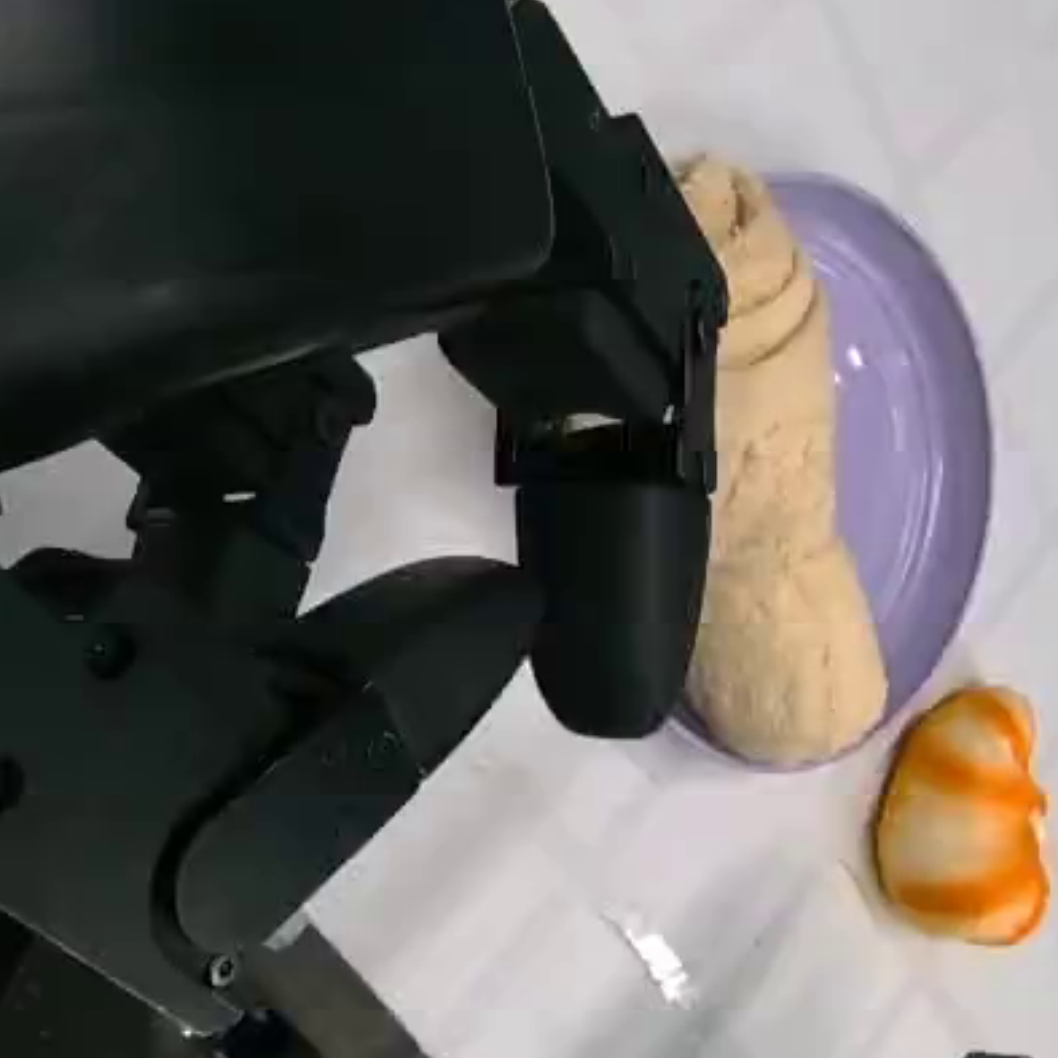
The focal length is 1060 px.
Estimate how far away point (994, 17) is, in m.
0.425
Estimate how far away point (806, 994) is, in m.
0.396
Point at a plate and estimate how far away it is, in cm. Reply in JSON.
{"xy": [917, 422], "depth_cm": 39.9}
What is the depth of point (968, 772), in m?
0.396
